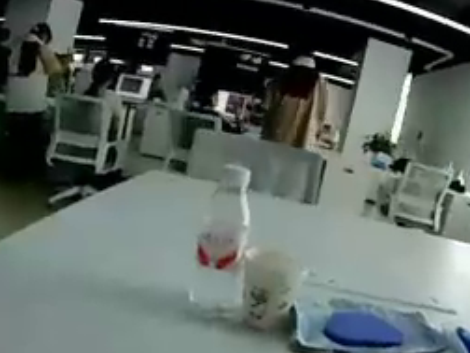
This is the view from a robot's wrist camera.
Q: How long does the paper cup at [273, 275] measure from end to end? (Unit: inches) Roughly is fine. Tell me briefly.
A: Probably 4 inches.
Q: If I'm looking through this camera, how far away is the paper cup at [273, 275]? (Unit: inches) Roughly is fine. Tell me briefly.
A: Close to 17 inches.
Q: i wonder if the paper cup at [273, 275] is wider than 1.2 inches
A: yes
